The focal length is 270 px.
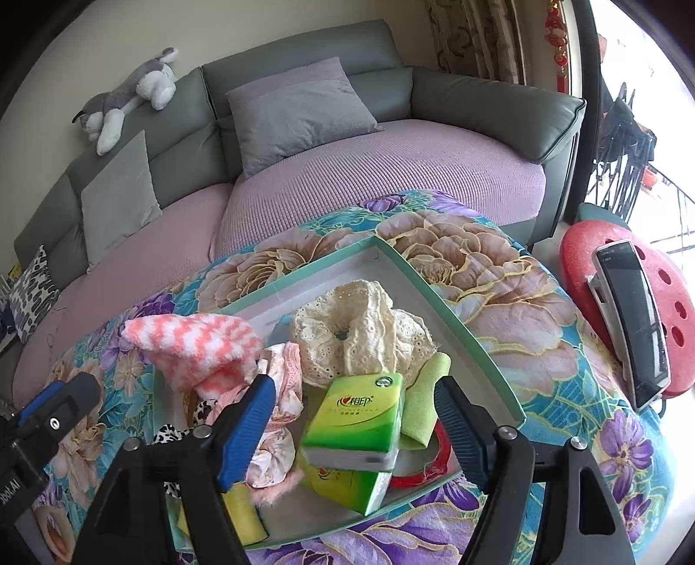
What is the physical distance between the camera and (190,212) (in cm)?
60.3

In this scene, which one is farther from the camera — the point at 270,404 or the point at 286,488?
the point at 286,488

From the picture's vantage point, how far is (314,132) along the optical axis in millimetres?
594

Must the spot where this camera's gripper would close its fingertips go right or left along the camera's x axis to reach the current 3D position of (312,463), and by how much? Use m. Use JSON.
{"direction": "left", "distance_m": 0.023}

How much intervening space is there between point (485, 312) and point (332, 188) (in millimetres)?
356

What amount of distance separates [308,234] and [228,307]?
158 millimetres

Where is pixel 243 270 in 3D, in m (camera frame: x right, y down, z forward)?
(-0.149, -0.050, 0.341)

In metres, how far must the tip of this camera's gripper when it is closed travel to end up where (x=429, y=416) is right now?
0.060

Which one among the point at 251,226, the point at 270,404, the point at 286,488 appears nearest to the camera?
the point at 270,404

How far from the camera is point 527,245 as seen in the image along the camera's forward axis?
647 millimetres

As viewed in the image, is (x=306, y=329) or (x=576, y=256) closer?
(x=306, y=329)

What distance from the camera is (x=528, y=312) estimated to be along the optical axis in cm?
19.5

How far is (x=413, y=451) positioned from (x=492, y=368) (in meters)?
0.077

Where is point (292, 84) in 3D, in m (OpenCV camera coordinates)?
(-0.176, -0.649, 0.565)

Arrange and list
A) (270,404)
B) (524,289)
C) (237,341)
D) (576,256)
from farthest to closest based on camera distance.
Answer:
(576,256) → (524,289) → (237,341) → (270,404)

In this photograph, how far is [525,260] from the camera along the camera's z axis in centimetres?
24.3

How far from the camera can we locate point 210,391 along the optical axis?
0.182 meters

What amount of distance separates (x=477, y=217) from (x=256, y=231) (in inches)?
14.12

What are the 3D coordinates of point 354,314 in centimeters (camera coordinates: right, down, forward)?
(0.1, 0.5, 18.6)

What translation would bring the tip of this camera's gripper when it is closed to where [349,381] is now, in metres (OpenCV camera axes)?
(-0.003, 0.009, 0.029)

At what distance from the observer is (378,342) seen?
0.534 feet

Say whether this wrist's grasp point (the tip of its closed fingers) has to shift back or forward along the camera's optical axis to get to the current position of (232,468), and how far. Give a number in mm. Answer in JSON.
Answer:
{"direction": "back", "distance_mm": 65}

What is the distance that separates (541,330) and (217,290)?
14.58 inches

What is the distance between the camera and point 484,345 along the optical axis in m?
0.190

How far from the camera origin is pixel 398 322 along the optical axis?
0.609 ft

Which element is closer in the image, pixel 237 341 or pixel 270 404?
pixel 270 404

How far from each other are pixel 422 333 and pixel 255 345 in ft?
0.429
